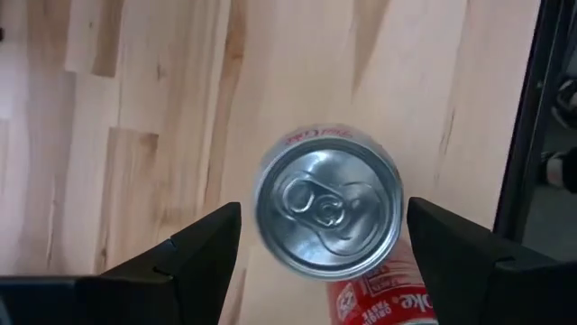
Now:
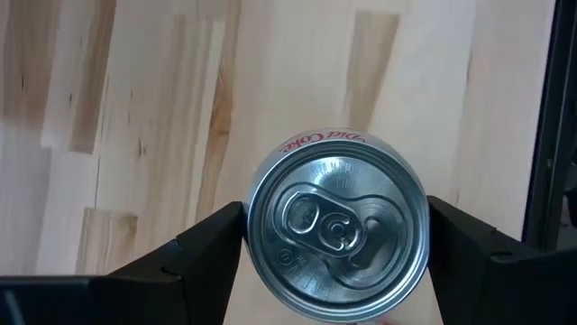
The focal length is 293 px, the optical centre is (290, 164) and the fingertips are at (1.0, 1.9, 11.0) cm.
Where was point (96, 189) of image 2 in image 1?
[119, 109]
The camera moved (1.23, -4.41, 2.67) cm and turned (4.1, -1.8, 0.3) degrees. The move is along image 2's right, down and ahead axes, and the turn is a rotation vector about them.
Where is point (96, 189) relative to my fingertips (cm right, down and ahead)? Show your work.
In image 1: (119, 109)
Lens distortion: small
Corrected for the turn = (119, 109) rotated by (-4.1, 1.8, -0.3) degrees = (133, 132)
Parallax in y = 132 - 189 = -57 px
Pixels from centre = 132 - 164 = -32 px
Depth = (focal length * move down - pixels from centre * move ahead) / parallax = (293 * (-4.41) - (-32) * 2.67) / (-57) = (-1292.13 - (-85.44)) / (-57) = -1206.69 / (-57) = 21.2 cm
Right of the camera = (x - centre x) * depth / focal length = (96 - 290) * 21.2 / 293 = -14.0 cm
Down from the camera = (y - centre y) * depth / focal length = (189 - 164) * 21.2 / 293 = 1.8 cm
Offset = (right, down, depth) - fingertips = (-14.0, 1.8, 21.2) - (1.0, 1.9, 11.0) = (-15.0, -0.1, 10.2) cm
Between the fingers? no
